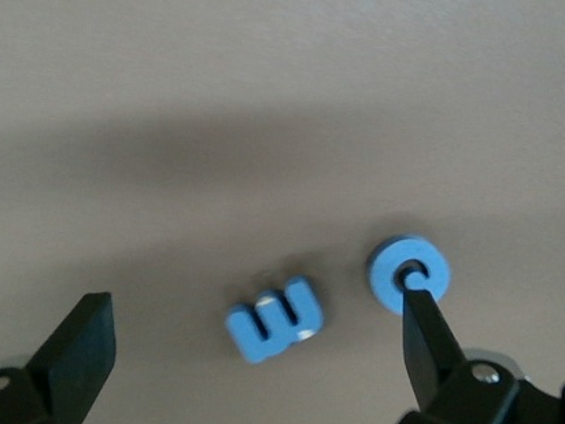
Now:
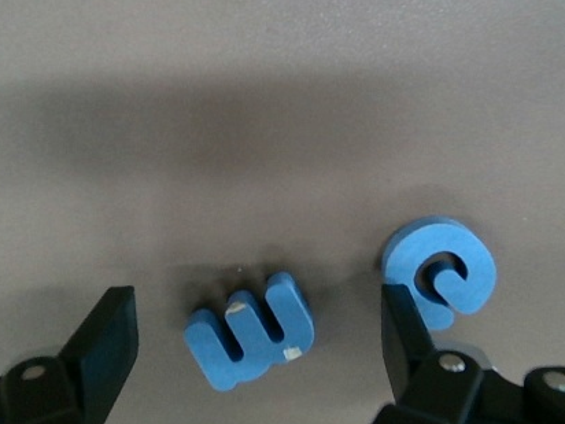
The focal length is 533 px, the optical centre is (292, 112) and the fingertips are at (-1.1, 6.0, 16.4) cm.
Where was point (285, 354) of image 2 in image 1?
[300, 335]
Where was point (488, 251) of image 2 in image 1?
[445, 259]
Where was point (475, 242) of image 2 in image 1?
[435, 252]
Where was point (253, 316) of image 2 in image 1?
[275, 306]
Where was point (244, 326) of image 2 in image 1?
[269, 314]
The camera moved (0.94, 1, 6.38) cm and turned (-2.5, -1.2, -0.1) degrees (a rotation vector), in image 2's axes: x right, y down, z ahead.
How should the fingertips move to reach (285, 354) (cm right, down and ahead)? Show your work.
Same point in image 1: (300, 335)
Lens distortion: small
Corrected for the turn = (300, 335) rotated by (2.5, 1.2, 0.1) degrees = (311, 308)
Parallax in y = 308 - 354 = -46 px
Pixels from centre = 308 - 112 = 196 px
Depth = (focal length * move down - pixels from centre * move ahead) / parallax = (533 * 1 - 196 * 6.38) / (-46) = (533 - 1250.48) / (-46) = -717.48 / (-46) = 15.6 cm
Right of the camera = (x - centre x) * depth / focal length = (285 - 292) * 15.6 / 533 = -0.2 cm
Down from the camera = (y - centre y) * depth / focal length = (354 - 112) * 15.6 / 533 = 7.1 cm
Offset = (right, down, depth) - fingertips = (-0.2, 7.1, 15.6) - (-1.1, 6.0, 16.4) = (0.9, 1.1, -0.8) cm
Between the fingers? maybe
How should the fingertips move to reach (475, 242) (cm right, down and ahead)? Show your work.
Same point in image 1: (435, 252)
Lens distortion: small
Corrected for the turn = (435, 252) rotated by (2.5, 1.2, 0.1) degrees = (445, 228)
Parallax in x = 445 - 475 = -30 px
Pixels from centre = 445 - 292 = 153 px
Depth = (focal length * move right - pixels from centre * move ahead) / parallax = (533 * 0.94 - 153 * 6.38) / (-30) = (501.02 - 976.14) / (-30) = -475.12 / (-30) = 15.8 cm
Right of the camera = (x - centre x) * depth / focal length = (475 - 292) * 15.8 / 533 = 5.4 cm
Down from the camera = (y - centre y) * depth / focal length = (242 - 112) * 15.8 / 533 = 3.9 cm
Offset = (right, down, depth) - fingertips = (5.4, 3.9, 15.8) - (-1.1, 6.0, 16.4) = (6.5, -2.1, -0.6) cm
Between the fingers? no
